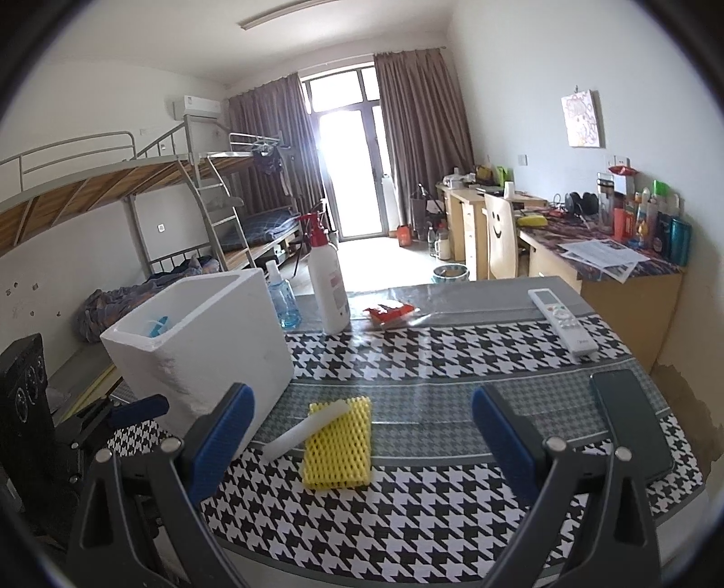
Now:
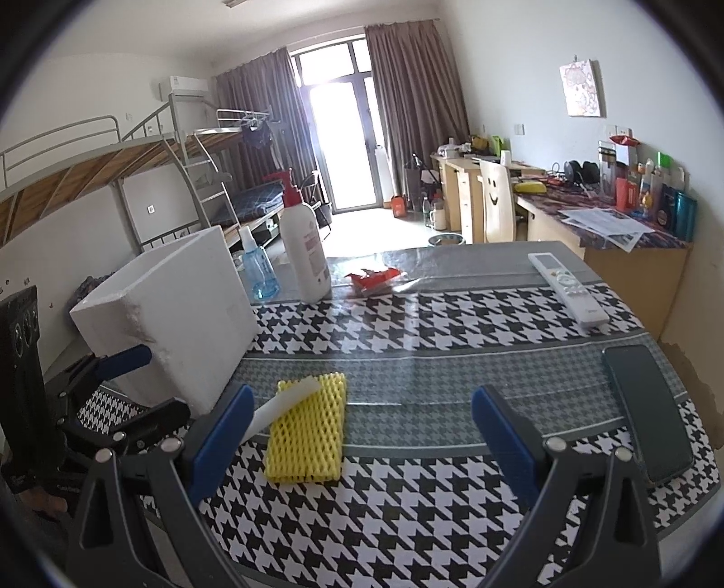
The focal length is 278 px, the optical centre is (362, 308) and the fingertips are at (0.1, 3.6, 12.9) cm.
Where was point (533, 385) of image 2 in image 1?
[529, 406]
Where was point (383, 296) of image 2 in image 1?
[399, 330]
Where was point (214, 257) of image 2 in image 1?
[254, 303]
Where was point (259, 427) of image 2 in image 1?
[293, 443]
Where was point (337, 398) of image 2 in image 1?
[364, 418]
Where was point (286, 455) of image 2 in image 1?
[322, 466]
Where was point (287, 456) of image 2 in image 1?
[323, 466]
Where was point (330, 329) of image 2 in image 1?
[352, 358]
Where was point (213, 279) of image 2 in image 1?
[251, 326]
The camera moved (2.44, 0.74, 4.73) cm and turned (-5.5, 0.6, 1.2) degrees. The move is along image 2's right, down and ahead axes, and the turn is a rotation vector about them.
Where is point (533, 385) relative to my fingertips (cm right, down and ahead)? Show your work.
In image 1: (529, 406)
Lens distortion: too large to triangulate
Depth ~ 21.7 cm
Right of the camera ~ 16.0 cm
Down from the camera ~ 7.2 cm
Offset = (right, down, depth) - fingertips = (16.0, 7.2, 21.7) - (0.1, 3.6, 12.9) = (15.9, 3.6, 8.8) cm
Is that point where the fingertips would close? no
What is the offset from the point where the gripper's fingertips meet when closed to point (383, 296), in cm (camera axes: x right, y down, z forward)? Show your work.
In image 1: (399, 330)
Lens distortion: small
Corrected for the turn = (399, 330) rotated by (5.5, -0.6, -1.2) degrees = (396, 303)
Parallax in x = 396 - 383 = 13 px
Pixels from centre = 396 - 362 = 34 px
Depth = (focal length * move right - pixels from centre * move ahead) / parallax = (278 * 2.44 - 34 * 4.73) / 13 = (678.32 - 160.82) / 13 = 517.5 / 13 = 39.8 cm
Right of the camera = (x - centre x) * depth / focal length = (383 - 362) * 39.8 / 278 = 3.0 cm
Down from the camera = (y - centre y) * depth / focal length = (296 - 308) * 39.8 / 278 = -1.7 cm
Offset = (right, down, depth) - fingertips = (3.0, -1.7, 39.8) - (0.1, 3.6, 12.9) = (2.9, -5.3, 26.9) cm
Is that point where the fingertips would close? no
